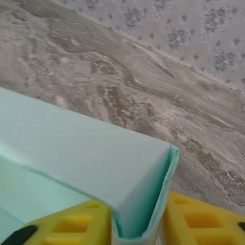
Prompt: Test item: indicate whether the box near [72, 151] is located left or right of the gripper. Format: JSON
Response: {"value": "left"}

